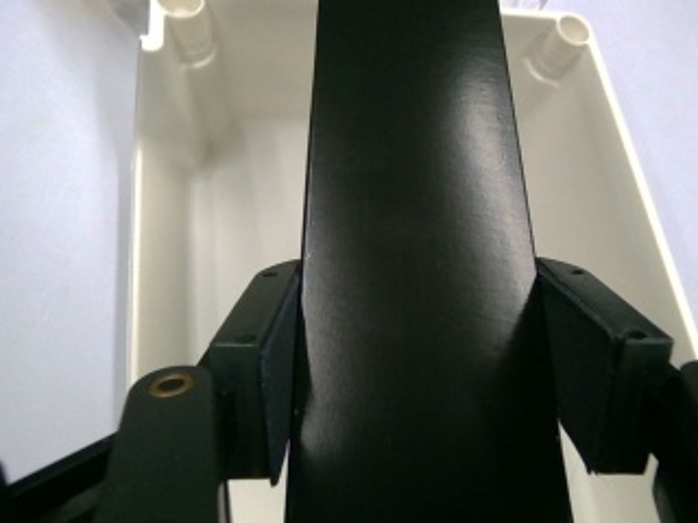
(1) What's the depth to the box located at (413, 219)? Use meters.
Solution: 0.09
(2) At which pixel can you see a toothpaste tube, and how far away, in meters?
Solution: Can't see any toothpaste tube.
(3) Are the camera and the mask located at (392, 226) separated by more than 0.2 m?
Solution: No mask in view.
